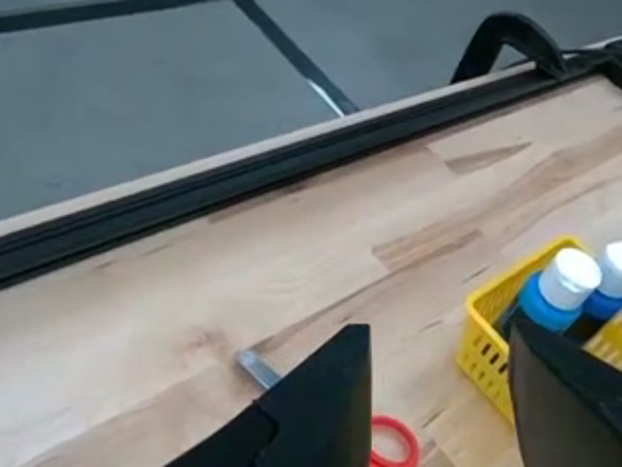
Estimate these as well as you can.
Input: What is the true 3D distance from the surface at (366, 18) to the surface at (456, 394)? A rough figure will do.
Output: Approx. 216 cm
Input: Say the depth of the surface at (275, 378). A rough figure will do.
Output: Approx. 36 cm
Input: I'd like to know the distance between the surface at (529, 330) and the surface at (479, 98). A rough figure will do.
Output: Approx. 51 cm
Input: How far away from the viewer does the surface at (120, 86) sit? A rough figure will do.
Output: Approx. 180 cm
